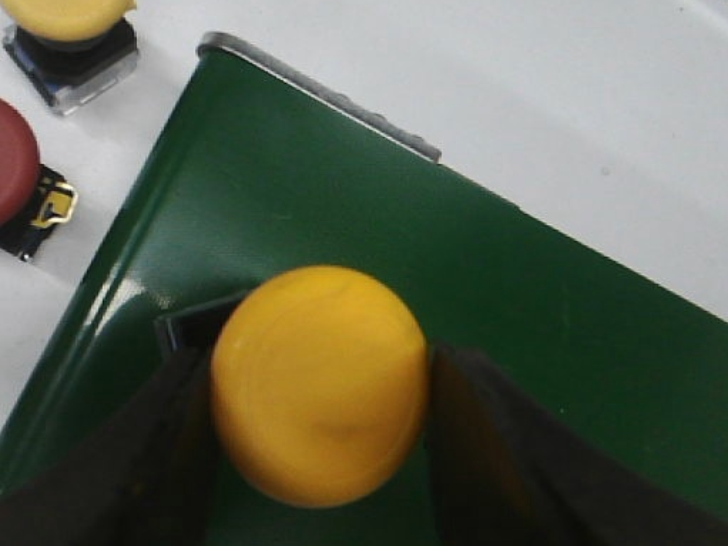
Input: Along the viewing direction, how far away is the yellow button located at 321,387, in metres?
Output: 0.119 m.
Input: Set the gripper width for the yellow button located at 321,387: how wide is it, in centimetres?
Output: 3.8 cm.
